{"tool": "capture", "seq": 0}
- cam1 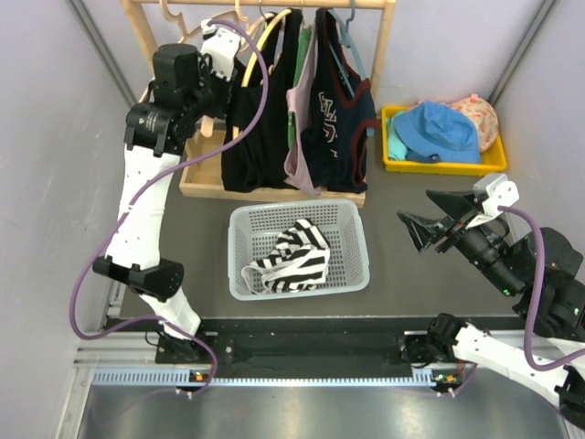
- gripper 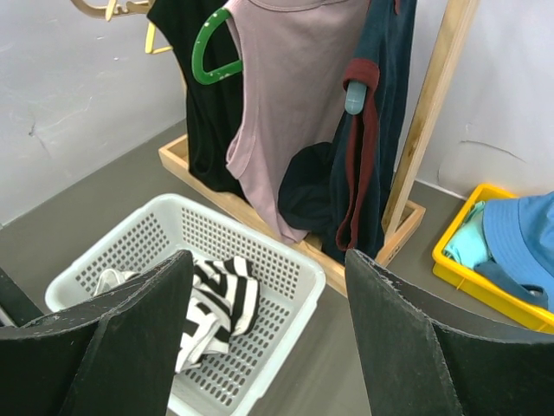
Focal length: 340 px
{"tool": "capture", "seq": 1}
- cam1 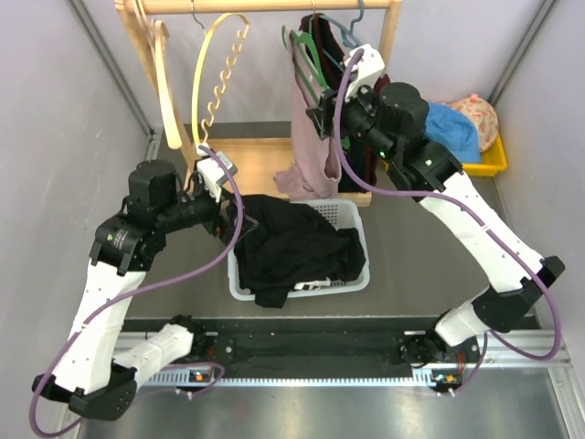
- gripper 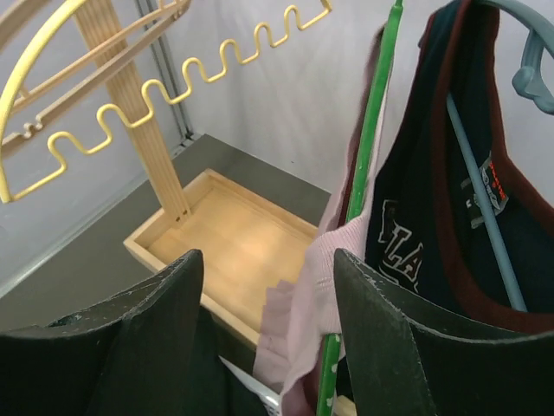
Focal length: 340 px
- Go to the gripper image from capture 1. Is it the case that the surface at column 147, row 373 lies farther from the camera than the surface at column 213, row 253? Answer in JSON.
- {"answer": false}
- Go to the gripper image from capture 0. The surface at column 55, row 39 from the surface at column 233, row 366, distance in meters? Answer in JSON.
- {"answer_m": 0.760}
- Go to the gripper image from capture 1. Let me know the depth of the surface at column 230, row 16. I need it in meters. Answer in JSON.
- {"answer_m": 0.593}
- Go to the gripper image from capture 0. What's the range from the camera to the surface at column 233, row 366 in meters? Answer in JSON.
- {"answer_m": 0.506}
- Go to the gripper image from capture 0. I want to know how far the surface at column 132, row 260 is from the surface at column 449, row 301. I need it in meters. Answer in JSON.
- {"answer_m": 0.555}
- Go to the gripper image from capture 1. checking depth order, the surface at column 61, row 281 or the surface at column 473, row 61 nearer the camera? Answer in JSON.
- {"answer": "surface at column 473, row 61"}
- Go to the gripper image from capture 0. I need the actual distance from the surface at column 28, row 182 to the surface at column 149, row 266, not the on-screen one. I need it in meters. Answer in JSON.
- {"answer_m": 0.441}
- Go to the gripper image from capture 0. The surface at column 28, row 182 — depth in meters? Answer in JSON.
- {"answer_m": 0.806}
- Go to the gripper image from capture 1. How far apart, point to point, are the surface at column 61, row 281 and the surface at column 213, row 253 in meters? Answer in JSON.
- {"answer_m": 0.295}
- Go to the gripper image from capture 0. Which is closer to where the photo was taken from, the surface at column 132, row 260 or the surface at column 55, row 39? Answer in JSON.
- {"answer": "surface at column 132, row 260"}
